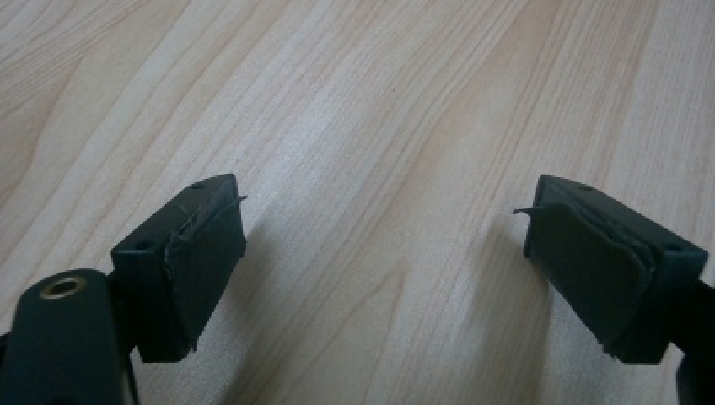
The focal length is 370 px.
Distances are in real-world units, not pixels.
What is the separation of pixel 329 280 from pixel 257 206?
0.031 metres

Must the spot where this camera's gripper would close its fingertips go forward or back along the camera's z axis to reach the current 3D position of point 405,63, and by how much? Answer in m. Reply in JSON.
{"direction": "forward", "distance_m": 0.019}

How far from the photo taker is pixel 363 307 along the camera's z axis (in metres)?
0.095

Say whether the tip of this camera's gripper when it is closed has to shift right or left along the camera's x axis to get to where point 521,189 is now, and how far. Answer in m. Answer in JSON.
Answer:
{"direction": "right", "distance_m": 0.040}

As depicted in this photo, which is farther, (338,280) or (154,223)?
(338,280)

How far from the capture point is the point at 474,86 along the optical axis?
127 mm

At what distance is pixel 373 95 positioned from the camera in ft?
0.409

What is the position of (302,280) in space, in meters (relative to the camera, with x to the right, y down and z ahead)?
(-0.015, 0.021, 0.098)

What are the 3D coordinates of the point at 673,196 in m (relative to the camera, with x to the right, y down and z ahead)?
(0.095, -0.002, 0.109)

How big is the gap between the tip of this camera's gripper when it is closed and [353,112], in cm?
3.5

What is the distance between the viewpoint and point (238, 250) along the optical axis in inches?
3.89

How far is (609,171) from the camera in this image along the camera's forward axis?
11.3 cm

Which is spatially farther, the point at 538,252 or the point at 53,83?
the point at 53,83

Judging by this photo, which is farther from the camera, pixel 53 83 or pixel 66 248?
pixel 53 83

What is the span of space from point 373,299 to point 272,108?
0.070 meters

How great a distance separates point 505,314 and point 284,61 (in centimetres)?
10.9

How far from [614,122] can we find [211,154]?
13.2 cm

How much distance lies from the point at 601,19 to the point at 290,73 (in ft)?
0.400

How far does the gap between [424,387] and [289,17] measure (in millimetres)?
134

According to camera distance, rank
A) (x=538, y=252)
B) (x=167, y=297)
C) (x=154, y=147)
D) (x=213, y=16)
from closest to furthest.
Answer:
(x=167, y=297)
(x=538, y=252)
(x=154, y=147)
(x=213, y=16)

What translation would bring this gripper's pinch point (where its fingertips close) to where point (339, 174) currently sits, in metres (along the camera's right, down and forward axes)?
(-0.015, -0.010, 0.000)

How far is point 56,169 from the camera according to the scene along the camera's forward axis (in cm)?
11.2

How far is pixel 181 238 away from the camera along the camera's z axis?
0.212ft

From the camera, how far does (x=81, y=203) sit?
0.352 ft

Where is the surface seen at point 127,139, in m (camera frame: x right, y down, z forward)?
(-0.074, -0.020, 0.117)

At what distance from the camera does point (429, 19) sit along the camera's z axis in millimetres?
140

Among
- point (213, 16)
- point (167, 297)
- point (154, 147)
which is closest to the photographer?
point (167, 297)
